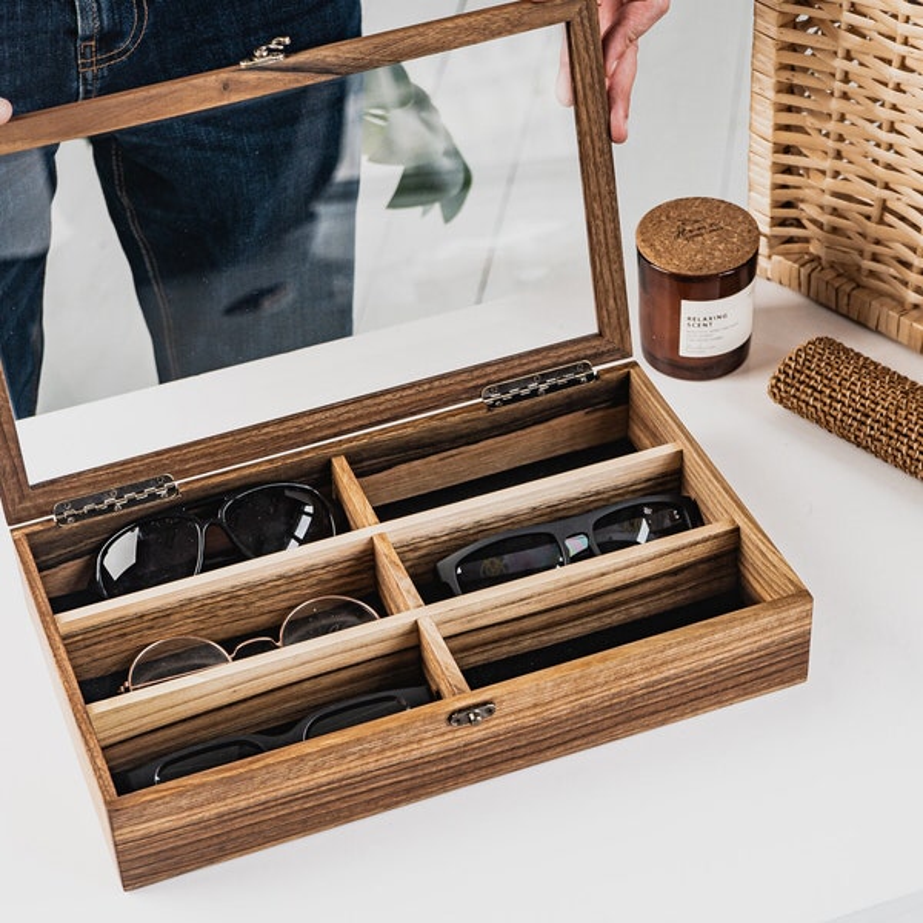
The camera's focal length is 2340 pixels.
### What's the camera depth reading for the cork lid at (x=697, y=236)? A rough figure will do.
1304 mm

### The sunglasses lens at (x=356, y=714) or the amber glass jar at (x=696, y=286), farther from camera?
the amber glass jar

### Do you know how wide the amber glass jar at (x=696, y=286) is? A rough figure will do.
64 mm

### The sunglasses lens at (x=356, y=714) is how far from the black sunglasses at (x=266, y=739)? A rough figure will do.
44 mm

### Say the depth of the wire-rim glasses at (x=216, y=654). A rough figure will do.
1160 mm

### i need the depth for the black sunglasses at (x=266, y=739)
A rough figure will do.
1110 mm

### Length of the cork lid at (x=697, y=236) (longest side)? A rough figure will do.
68 mm

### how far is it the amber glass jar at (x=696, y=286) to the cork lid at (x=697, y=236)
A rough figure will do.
32 mm

